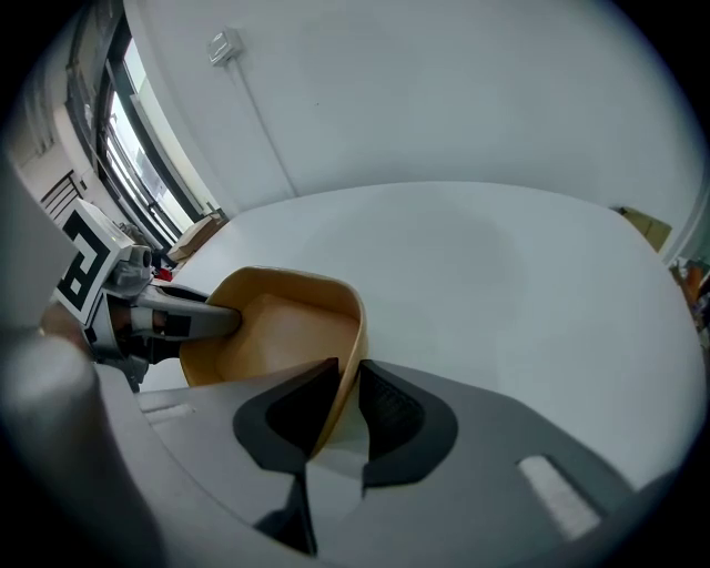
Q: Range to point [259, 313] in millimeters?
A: 162
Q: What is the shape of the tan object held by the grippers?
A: It is an open, shallow, roughly rectangular form with rounded corners.
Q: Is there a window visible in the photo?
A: Yes, on the left.
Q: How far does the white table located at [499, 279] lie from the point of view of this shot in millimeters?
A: 137
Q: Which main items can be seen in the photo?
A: A tray, grippers, a table, a wall and a window.
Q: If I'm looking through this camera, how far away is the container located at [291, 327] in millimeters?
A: 150
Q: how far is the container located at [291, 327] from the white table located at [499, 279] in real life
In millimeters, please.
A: 210
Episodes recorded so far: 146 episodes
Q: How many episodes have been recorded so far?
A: A total of 146 episodes have been recorded so far.
